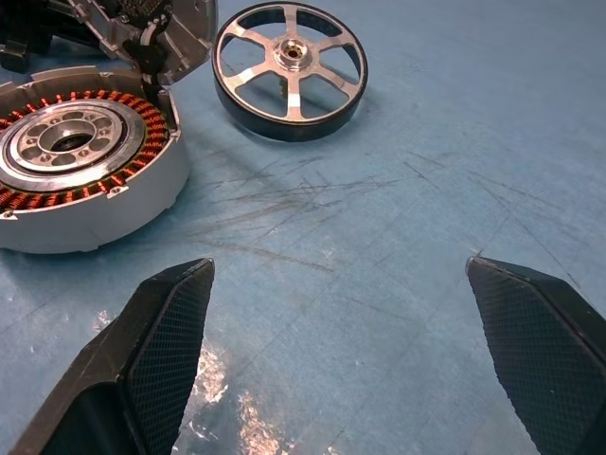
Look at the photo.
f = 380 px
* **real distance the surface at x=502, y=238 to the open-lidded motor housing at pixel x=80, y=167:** 183 millimetres
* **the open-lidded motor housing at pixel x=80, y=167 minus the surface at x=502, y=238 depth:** -25 millimetres
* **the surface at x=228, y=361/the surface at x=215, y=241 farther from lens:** the surface at x=215, y=241
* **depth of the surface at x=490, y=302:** 93 millimetres
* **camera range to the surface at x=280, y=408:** 124 millimetres
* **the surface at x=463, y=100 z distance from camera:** 233 millimetres
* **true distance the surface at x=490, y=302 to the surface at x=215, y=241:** 110 millimetres
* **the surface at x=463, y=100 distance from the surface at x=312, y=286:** 165 millimetres
